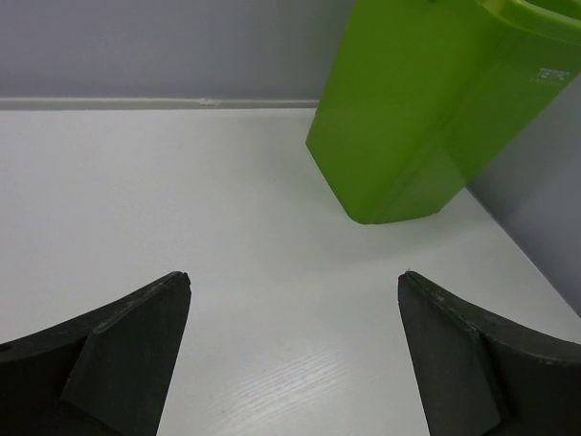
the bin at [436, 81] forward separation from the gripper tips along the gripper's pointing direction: 0.341 m
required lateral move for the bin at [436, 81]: right
